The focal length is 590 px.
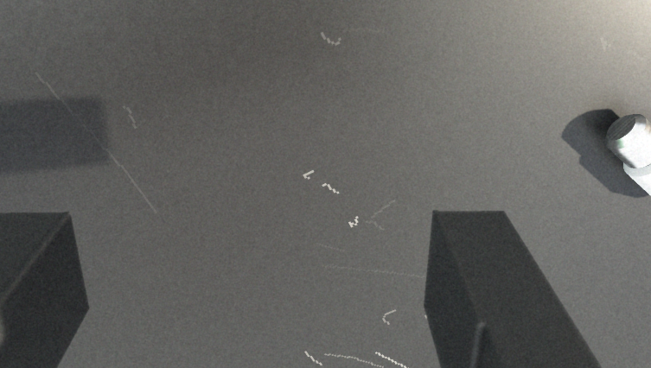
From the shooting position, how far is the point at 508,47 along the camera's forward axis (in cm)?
17.8

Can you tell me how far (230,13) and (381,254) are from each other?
0.316 ft

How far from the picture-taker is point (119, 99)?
0.18 metres

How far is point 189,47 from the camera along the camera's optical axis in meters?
0.18

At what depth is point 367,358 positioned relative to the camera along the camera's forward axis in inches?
9.13

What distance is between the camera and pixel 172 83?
0.18 meters

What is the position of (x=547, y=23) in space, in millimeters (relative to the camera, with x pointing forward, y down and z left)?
(175, -47, -66)

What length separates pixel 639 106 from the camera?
0.19 meters

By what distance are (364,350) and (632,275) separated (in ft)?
0.34

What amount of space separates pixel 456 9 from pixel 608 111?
0.06m

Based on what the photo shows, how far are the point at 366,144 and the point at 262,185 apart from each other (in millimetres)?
37

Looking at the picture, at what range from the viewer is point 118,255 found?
8.20 inches

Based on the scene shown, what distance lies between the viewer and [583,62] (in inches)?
7.11

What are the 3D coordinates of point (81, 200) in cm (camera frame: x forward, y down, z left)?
(19.8, 0.6, 8.2)

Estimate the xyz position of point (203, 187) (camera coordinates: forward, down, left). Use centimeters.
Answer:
(19.7, 0.1, 4.1)

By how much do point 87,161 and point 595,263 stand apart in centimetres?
17.9

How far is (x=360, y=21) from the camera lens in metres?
0.17
